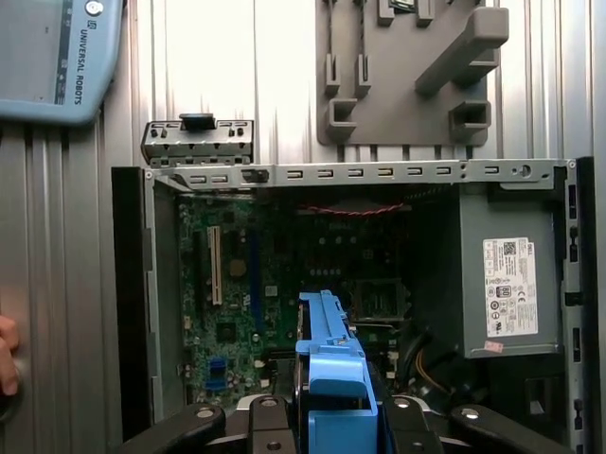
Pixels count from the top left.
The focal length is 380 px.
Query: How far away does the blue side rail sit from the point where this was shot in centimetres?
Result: The blue side rail sits about 11 centimetres away.
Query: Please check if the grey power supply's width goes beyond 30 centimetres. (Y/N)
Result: N
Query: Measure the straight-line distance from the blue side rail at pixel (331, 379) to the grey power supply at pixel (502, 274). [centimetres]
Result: Close to 24 centimetres.
